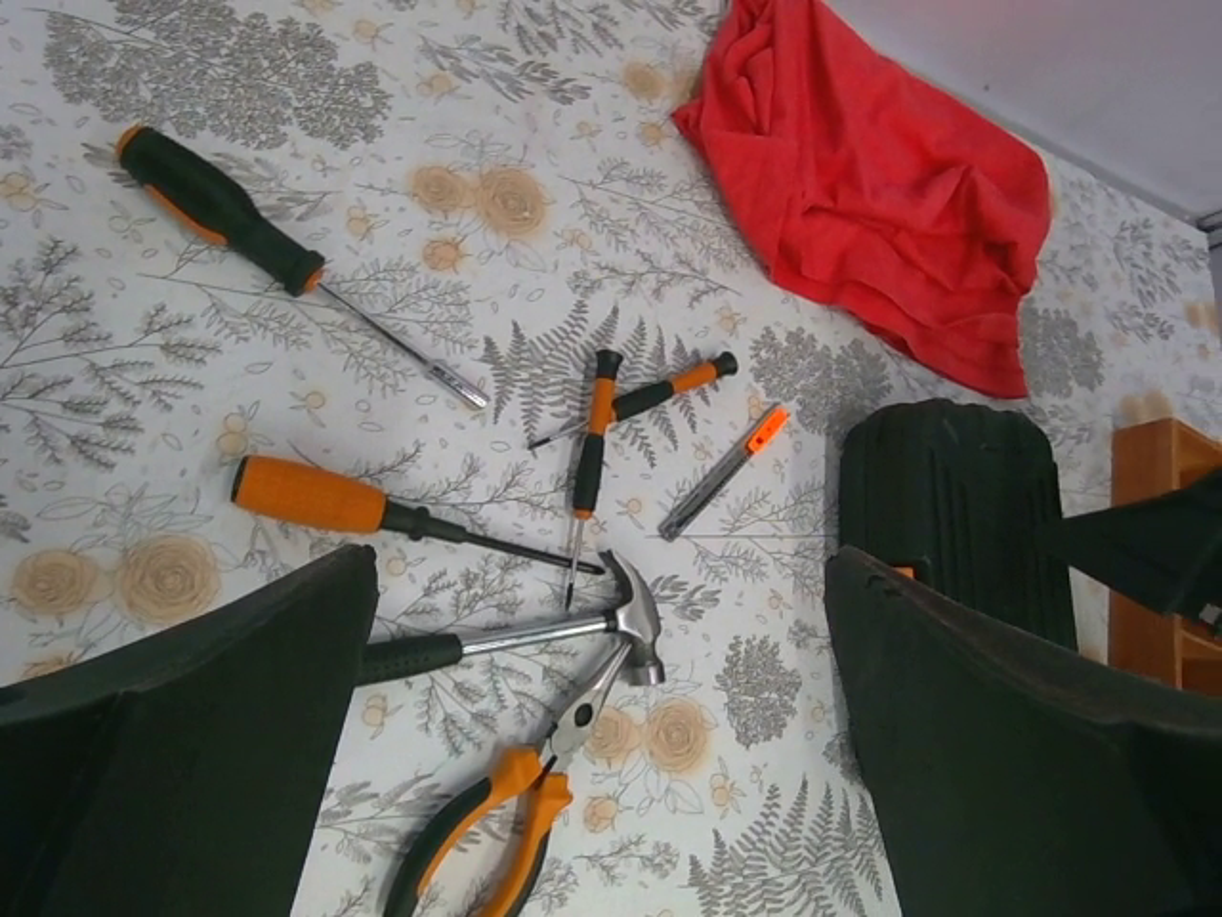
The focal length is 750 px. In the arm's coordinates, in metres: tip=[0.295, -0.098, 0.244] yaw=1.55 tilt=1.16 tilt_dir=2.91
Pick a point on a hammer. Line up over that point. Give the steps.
Hammer: at (401, 658)
Going straight down, the gripper lands at: (399, 610)
Error right in the image ≈ 0.000 m
Error up in the image ≈ -0.022 m
Image right, in the arm's axes = (cos(yaw), sin(yaw)) = (cos(1.55), sin(1.55)) = (0.021, 1.000)
Image up, in the arm's axes = (-sin(yaw), cos(yaw)) = (-1.000, 0.021)
Move = error right × image right + error up × image up = 0.000 × (0.021, 1.000) + (-0.022) × (-1.000, 0.021) = (0.022, 0.000) m
New position = tip + move = (0.295, -0.098) + (0.022, 0.000) = (0.317, -0.098) m
Distance to move = √(0.022² + 0.000²) = 0.022 m
Already lined up (within 0.02 m)? 0.022 ≥ 0.02, so no
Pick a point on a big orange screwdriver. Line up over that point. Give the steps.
Big orange screwdriver: at (291, 491)
Going straight down, the gripper lands at: (399, 610)
Error right in the image ≈ -0.053 m
Error up in the image ≈ 0.049 m
Image right, in the arm's axes = (cos(yaw), sin(yaw)) = (cos(1.55), sin(1.55)) = (0.021, 1.000)
Image up, in the arm's axes = (-sin(yaw), cos(yaw)) = (-1.000, 0.021)
Move = error right × image right + error up × image up = -0.053 × (0.021, 1.000) + 0.049 × (-1.000, 0.021) = (-0.050, -0.052) m
New position = tip + move = (0.295, -0.098) + (-0.050, -0.052) = (0.245, -0.150) m
Distance to move = √((-0.050)² + (-0.052)²) = 0.072 m
Already lined up (within 0.02 m)? 0.072 ≥ 0.02, so no
